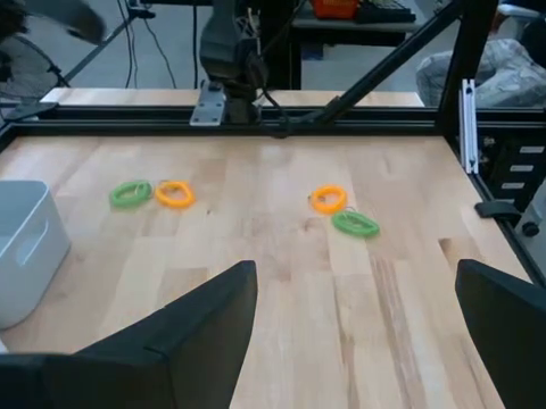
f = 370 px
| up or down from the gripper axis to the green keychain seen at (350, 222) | down |
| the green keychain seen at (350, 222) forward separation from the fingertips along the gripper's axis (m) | 0.345 |
